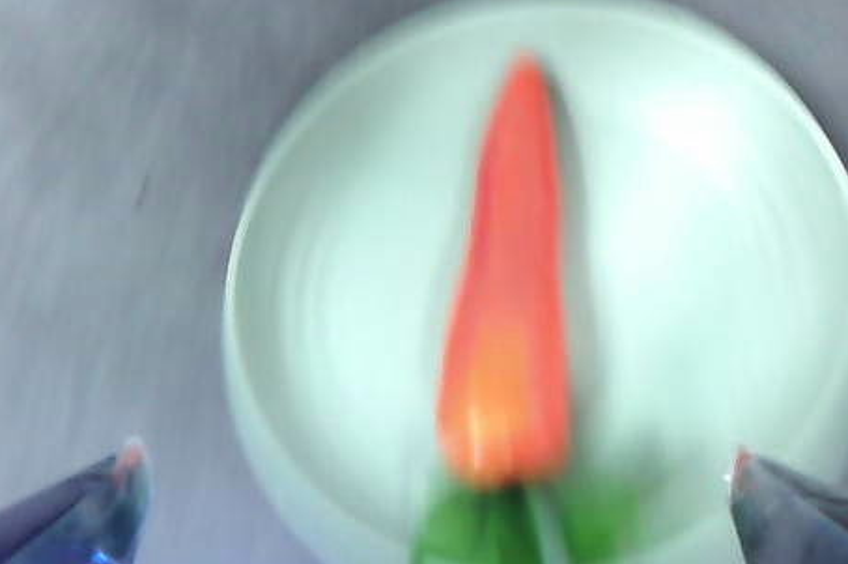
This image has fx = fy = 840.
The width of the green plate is 21 cm.
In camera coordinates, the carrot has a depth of 24 cm.
